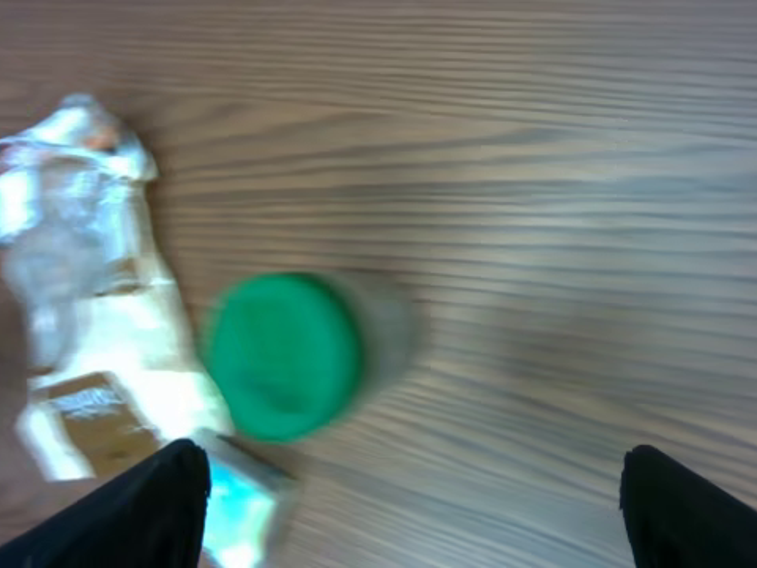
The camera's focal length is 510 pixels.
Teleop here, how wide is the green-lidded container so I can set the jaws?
59 mm
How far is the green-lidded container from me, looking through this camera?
188 mm
